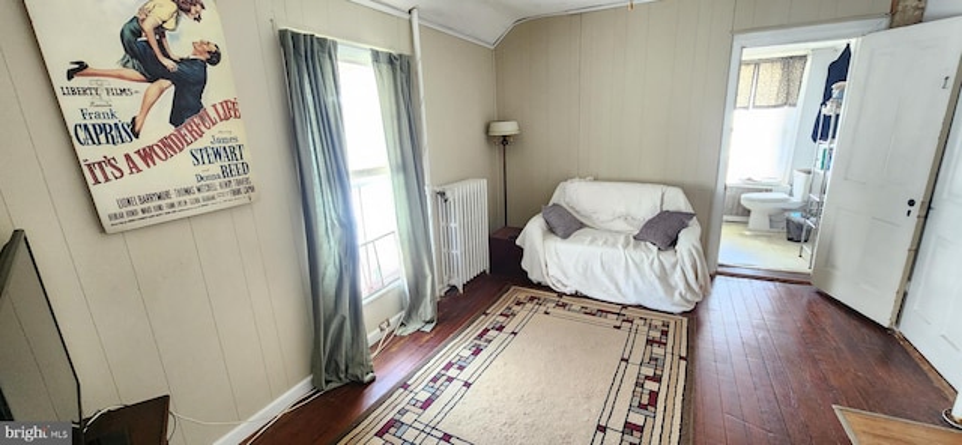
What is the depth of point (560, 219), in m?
3.344
